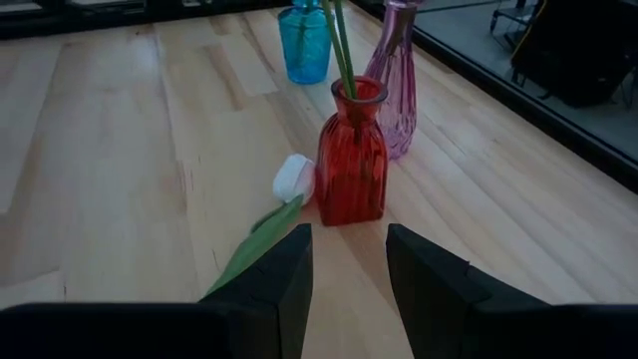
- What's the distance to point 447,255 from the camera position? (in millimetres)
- 79 millimetres.
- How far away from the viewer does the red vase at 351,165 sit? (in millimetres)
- 234 millimetres.
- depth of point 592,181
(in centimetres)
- 31.2 centimetres.
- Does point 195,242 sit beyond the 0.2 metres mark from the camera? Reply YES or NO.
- YES.
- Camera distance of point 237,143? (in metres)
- 0.337 metres.
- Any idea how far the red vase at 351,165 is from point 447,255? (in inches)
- 6.2 inches.
